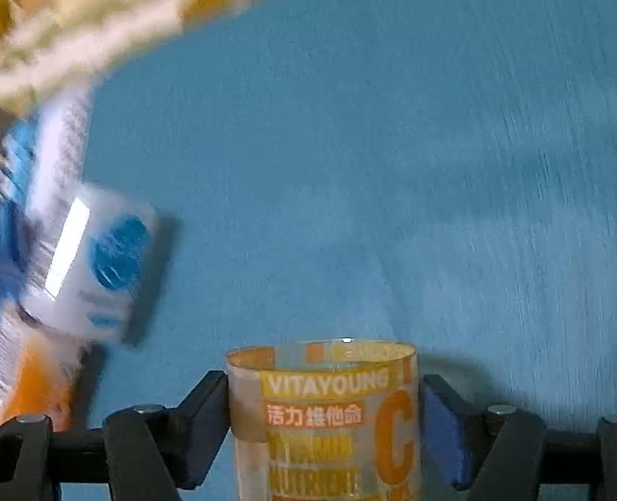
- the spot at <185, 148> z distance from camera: 30.9 centimetres
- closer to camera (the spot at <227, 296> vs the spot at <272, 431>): The spot at <272, 431>
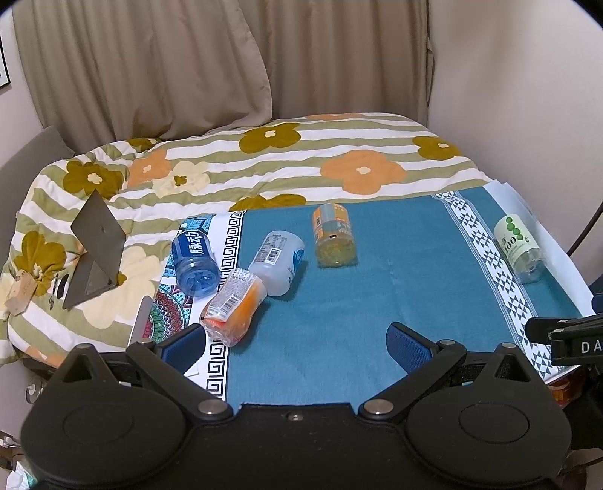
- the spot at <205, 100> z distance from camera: 122.7 centimetres
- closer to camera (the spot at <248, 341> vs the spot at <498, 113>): The spot at <248, 341>
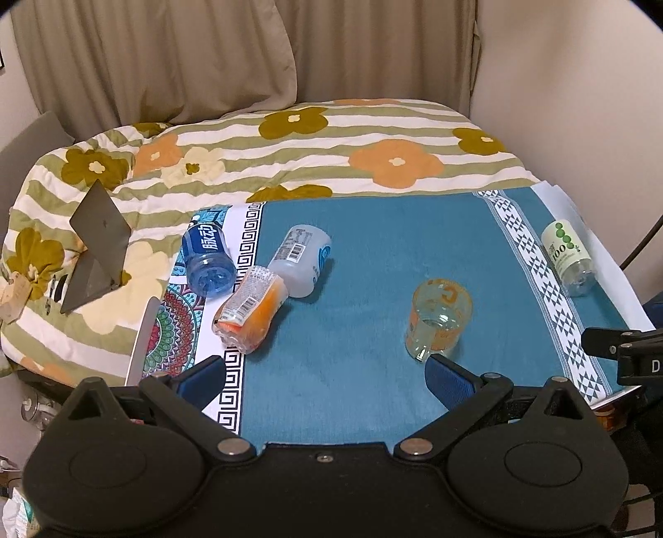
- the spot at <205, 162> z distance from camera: 98.0 centimetres
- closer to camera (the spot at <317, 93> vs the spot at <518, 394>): The spot at <518, 394>
